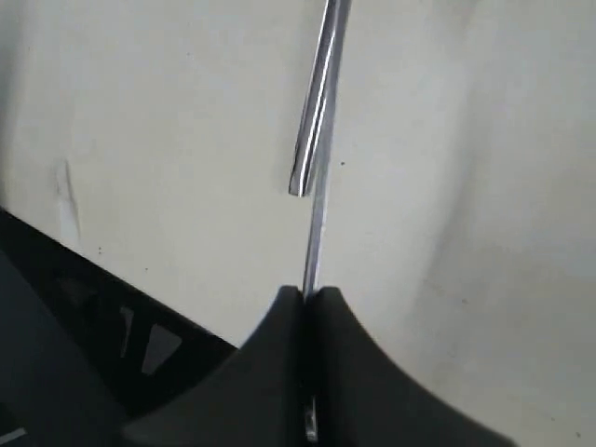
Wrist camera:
I need the actual distance from the spot at pixel (68,189) to the spot at pixel (213,415), not the on-screen one. Answer in millimetres. Roughly is fine. Tell me briefly.
=> approx 292mm
the depth at the spot at pixel (213,415) in millimetres? Roughly is fine. Tell me briefly.
=> Close to 60mm.
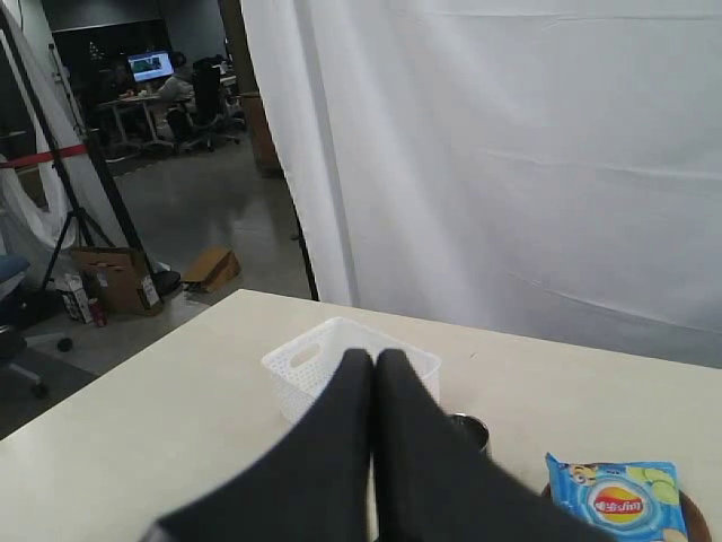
I need the actual distance from the spot at pixel (685,183) to the spot at pixel (23,304), not the on-screen one. Answer in millimetres. Roughly is fine. Tell me briefly.
=> approx 3488mm
the depth at the spot at pixel (518,309) in millimetres? Roughly is fine. Tell me briefly.
=> Close to 1157mm.
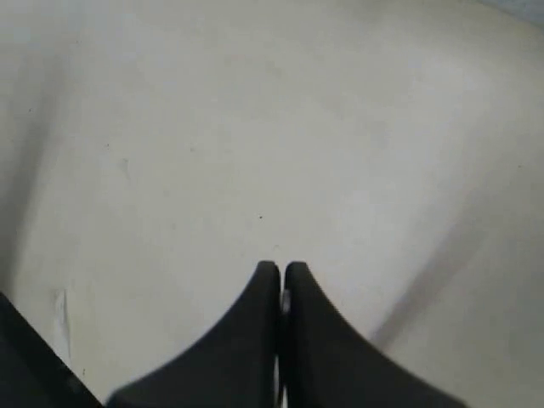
I need the actual distance from the spot at pixel (279,84) to the spot at pixel (455,109), not the on-screen one. Answer in millimetres. Roughly is fine. Tell me briefly.
=> approx 93mm
the depth at the spot at pixel (144,62) in millimetres? Roughly is fine. Tell me briefly.
=> Close to 283mm.
